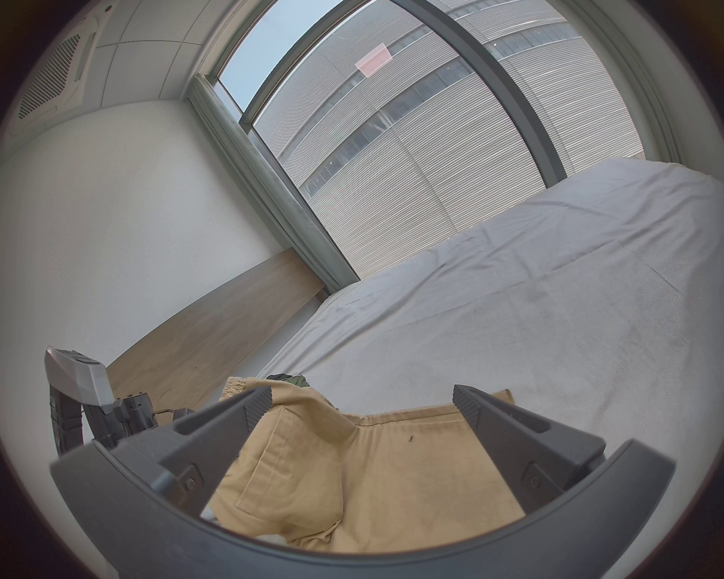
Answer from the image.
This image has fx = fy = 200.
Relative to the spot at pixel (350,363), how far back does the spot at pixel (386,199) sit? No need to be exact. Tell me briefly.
25 inches.
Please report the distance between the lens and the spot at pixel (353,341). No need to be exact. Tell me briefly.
23 inches.
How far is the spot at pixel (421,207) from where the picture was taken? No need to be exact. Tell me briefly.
Somewhere near 42 inches.
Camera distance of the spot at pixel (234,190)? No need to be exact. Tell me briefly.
The spot at pixel (234,190) sits about 49 inches away.
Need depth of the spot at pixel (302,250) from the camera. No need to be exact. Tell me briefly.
That's 53 inches.
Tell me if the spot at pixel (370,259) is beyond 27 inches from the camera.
Yes.
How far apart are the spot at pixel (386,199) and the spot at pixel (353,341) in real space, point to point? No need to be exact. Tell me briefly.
Straight line: 36 inches.
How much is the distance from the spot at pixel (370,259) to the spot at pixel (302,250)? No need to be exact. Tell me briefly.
19 inches
